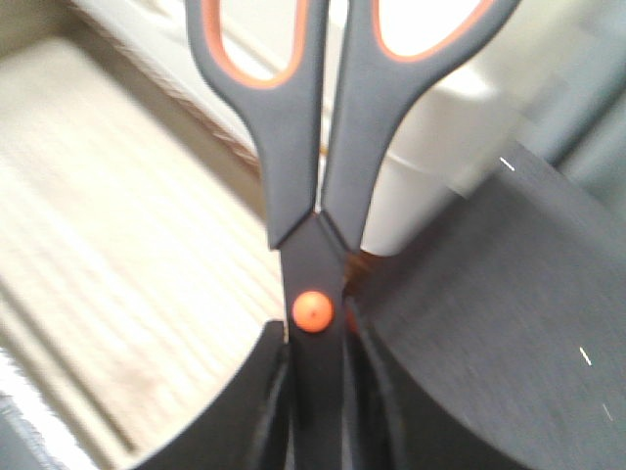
Q1. Where along the depth axis is the scissors at (294, 117), counting from the camera?
A1. 0.112 metres.

Q2. Depth of the drawer at (128, 225) from the viewer?
A2. 0.323 metres.

Q3. Would you say the point at (355, 173) or the point at (87, 256) is farther from the camera?
A3. The point at (87, 256).

Q4. So how far away from us is the point at (204, 373) in this picture?
A4. 0.283 metres.

Q5. Of the point at (76, 152) and the point at (322, 290), which one is farther from the camera?
A5. The point at (76, 152).

Q6. If I'm looking through this camera, how far away is the point at (208, 275)?
A6. 0.318 metres.

